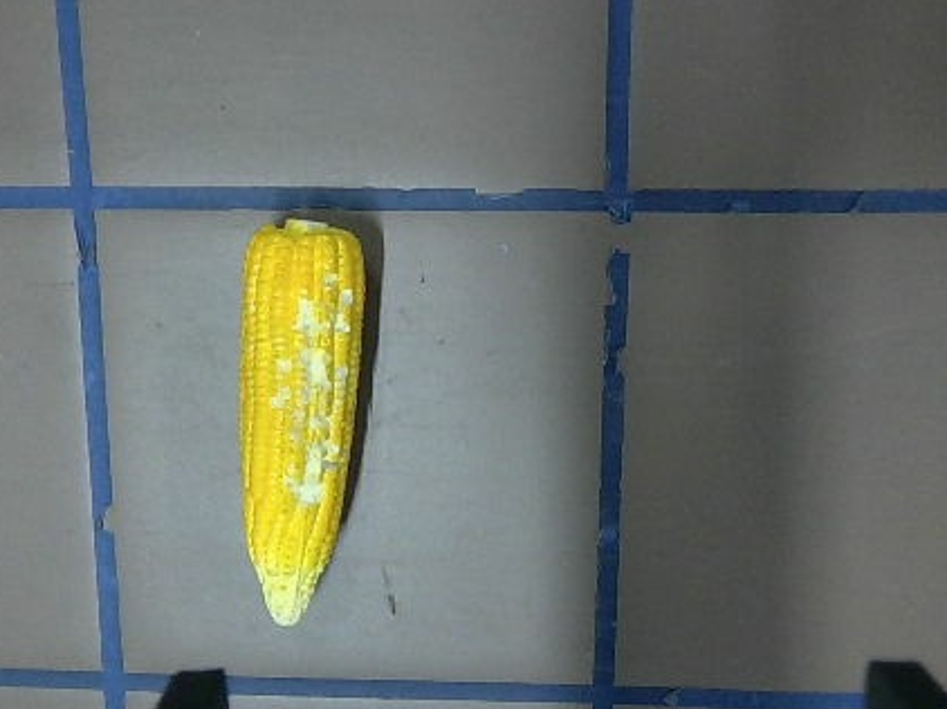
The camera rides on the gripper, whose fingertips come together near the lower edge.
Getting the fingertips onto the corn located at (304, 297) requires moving 8 centimetres to the left, 4 centimetres up and 27 centimetres forward.
